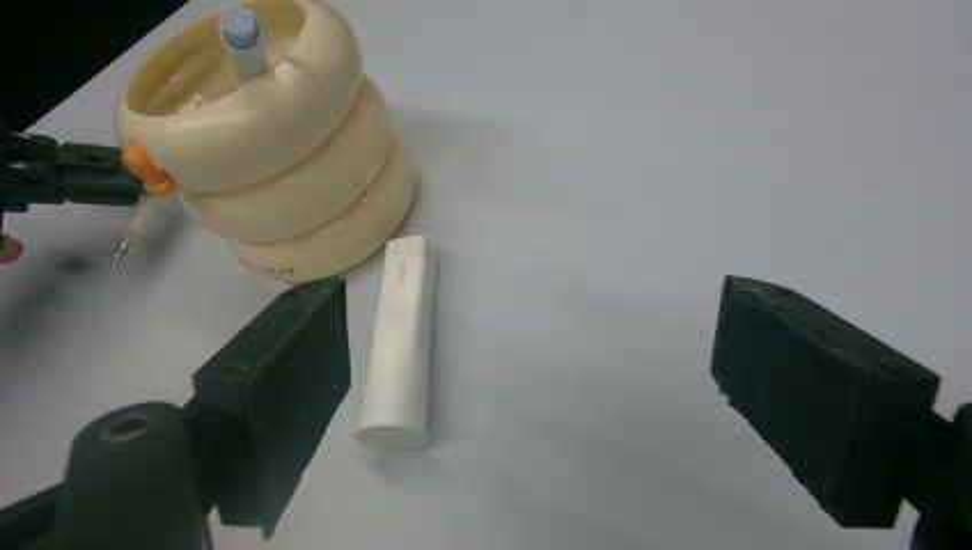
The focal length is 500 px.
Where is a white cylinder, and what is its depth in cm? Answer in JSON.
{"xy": [397, 338], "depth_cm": 19.1}
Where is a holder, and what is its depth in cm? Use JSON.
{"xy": [262, 147], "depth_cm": 17.7}
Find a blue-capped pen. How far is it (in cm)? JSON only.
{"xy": [239, 28], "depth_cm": 15.4}
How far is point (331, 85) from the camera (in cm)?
18.4
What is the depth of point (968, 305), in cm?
16.7
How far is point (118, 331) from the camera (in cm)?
26.2
